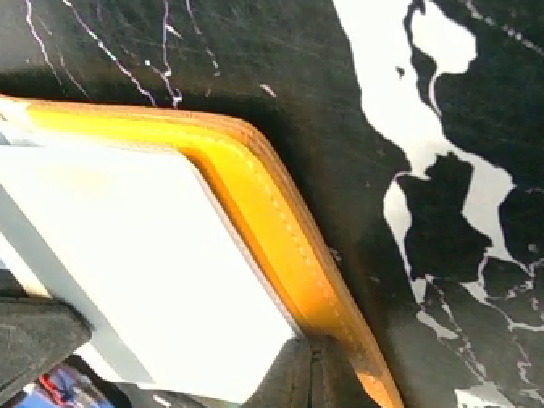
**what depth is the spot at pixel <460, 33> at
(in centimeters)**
About 7.3 cm

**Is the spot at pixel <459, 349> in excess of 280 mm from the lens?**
No

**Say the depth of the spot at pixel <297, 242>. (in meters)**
About 0.116 m

